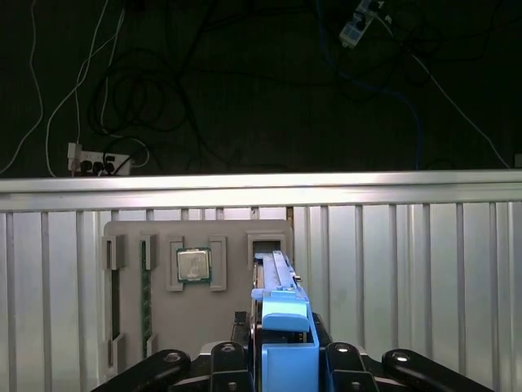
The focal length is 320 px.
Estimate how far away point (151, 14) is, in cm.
119.6
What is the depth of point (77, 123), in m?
1.20
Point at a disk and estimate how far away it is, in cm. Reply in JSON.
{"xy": [277, 282], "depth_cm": 17.5}
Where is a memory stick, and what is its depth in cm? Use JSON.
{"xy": [145, 294], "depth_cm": 34.1}
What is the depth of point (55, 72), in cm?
120.2
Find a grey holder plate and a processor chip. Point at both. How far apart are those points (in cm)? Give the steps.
Grey holder plate: pixel (130, 343), depth ≈ 35.5 cm
Processor chip: pixel (193, 265), depth ≈ 34.6 cm
Gap in the image plane ≈ 11.4 cm
Depth gap = 35.5 - 34.6 = 0.9 cm
Straight-line distance = √(gap in the image plane² + depth gap²) = √(11.4² + 0.9²) = 11.4 cm
